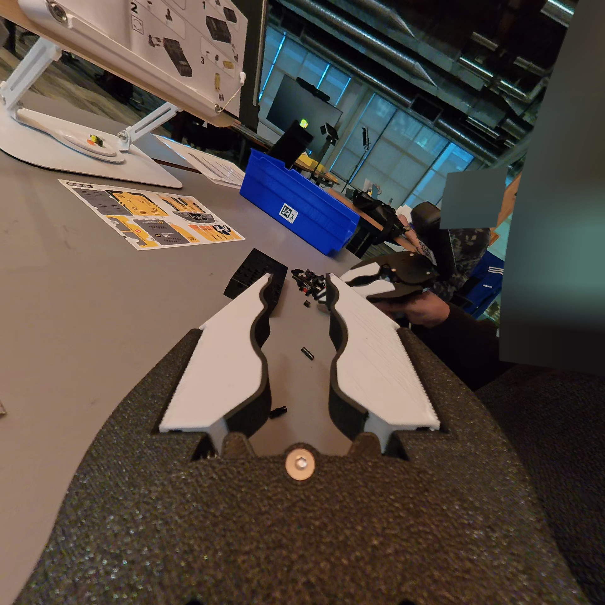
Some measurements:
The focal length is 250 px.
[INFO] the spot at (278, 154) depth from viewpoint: 218.9 cm
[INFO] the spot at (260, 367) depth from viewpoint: 7.8 cm
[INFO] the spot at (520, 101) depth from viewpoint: 343.4 cm
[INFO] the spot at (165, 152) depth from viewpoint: 55.7 cm
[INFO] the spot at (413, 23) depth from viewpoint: 346.8 cm
